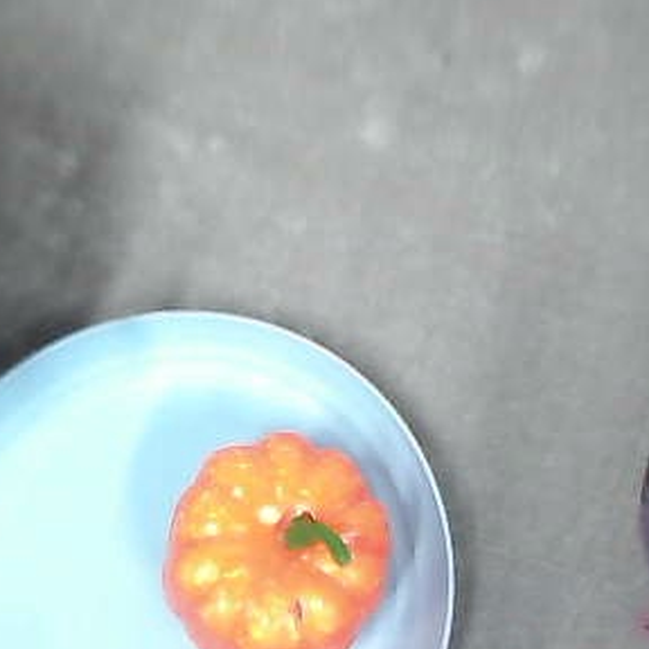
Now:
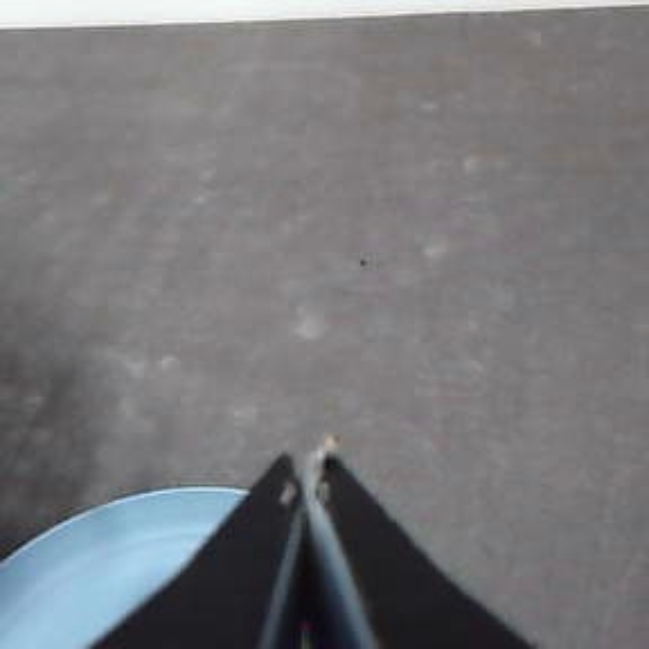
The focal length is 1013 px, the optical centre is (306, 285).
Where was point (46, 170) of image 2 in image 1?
out of view
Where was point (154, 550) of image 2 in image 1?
[184, 369]
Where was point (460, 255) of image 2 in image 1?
[556, 74]
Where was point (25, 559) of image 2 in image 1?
[52, 361]
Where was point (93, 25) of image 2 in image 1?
out of view
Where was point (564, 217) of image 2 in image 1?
out of view
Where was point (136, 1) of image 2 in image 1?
out of view
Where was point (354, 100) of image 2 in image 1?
out of view
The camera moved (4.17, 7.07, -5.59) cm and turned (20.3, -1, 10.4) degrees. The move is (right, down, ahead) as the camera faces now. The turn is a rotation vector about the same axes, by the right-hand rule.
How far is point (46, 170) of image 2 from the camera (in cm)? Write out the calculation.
Same point in image 1: out of view, so can't triangulate
Depth by eye ~ 67.5 cm
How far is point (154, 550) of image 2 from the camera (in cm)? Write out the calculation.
Same point in image 1: (184, 369)
Lens distortion: small
Without the rotation = (184, 369) rotated by (-20.3, 1, -10.4) degrees = (244, 778)
Parallax in y = 778 - 550 = 228 px
Pixels from centre = 778 - 285 = 493 px
Depth = (focal length * move down - pixels from centre * move ahead) / parallax = (1013 * 7.07 - 493 * (-5.59)) / 228 = (7161.91 - (-2755.87)) / 228 = 9917.78 / 228 = 43.5 cm
